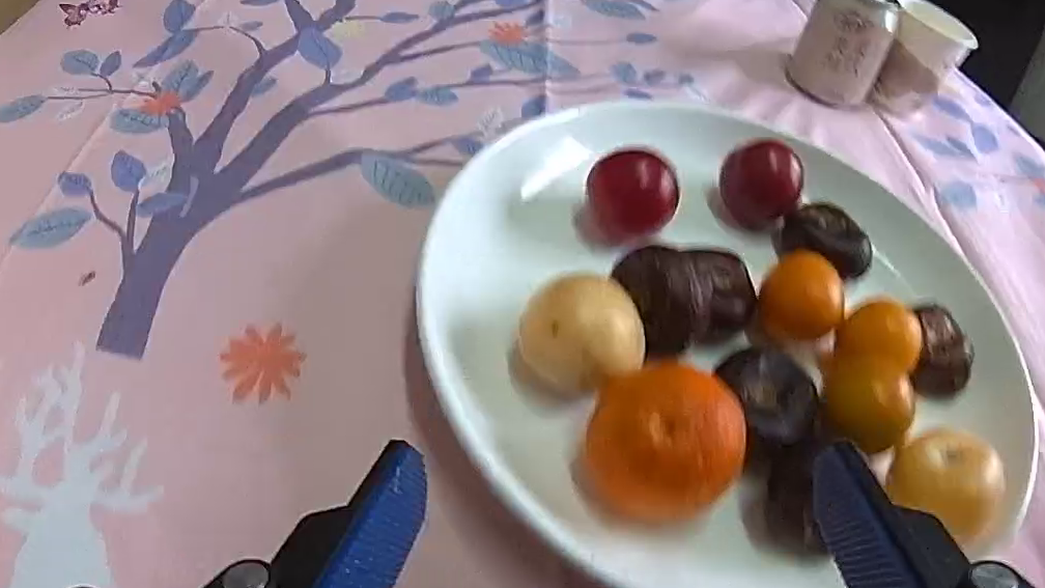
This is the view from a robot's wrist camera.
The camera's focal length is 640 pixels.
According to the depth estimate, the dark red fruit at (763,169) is 28 cm from the camera.
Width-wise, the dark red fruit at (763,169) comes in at 4 cm.
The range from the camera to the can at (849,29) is 40 cm.
